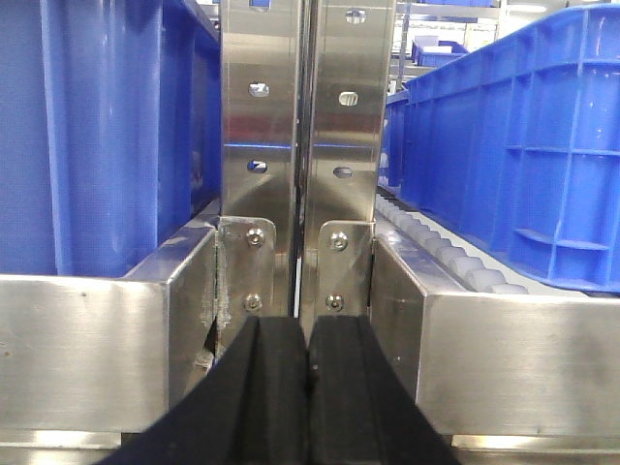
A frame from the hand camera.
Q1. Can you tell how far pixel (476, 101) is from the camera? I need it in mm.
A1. about 399 mm

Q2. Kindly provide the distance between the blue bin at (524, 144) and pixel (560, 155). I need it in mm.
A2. about 35 mm

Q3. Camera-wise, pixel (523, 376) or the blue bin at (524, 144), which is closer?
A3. pixel (523, 376)

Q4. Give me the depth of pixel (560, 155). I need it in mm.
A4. about 283 mm

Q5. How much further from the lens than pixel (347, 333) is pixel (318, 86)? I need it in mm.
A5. about 198 mm

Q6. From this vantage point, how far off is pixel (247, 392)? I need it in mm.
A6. about 80 mm

